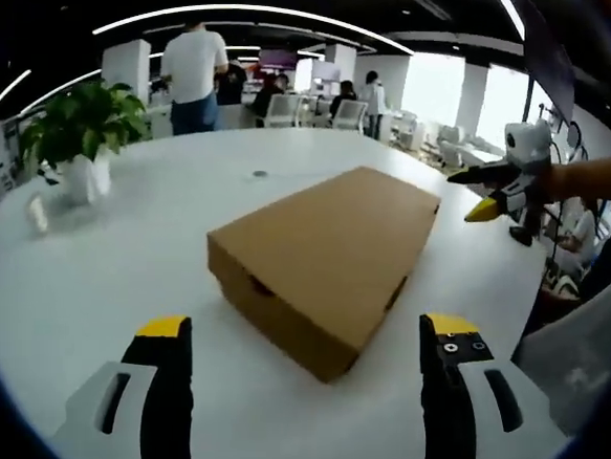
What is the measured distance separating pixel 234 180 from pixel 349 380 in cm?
45.3

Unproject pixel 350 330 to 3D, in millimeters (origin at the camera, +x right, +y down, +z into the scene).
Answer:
(28, 63, 126)

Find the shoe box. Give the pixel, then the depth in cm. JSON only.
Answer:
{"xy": [327, 259], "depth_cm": 17.6}

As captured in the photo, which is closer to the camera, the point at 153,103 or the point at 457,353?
the point at 457,353

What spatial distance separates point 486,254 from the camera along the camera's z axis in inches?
13.54

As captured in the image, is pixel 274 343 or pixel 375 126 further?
pixel 375 126

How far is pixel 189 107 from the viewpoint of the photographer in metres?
1.235

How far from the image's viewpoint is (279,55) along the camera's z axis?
2.524 meters

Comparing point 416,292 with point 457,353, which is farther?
point 416,292

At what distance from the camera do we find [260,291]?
158mm

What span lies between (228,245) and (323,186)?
15.2cm

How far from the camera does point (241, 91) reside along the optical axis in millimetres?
2345

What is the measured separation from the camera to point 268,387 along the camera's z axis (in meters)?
0.161

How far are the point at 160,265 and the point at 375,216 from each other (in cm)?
28.5

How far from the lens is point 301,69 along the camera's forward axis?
4.811m

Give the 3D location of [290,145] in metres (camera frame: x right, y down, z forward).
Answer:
(-0.054, -0.308, 0.773)

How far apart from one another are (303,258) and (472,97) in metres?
5.350

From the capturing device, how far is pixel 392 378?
0.559 feet

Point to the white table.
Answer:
(101,285)
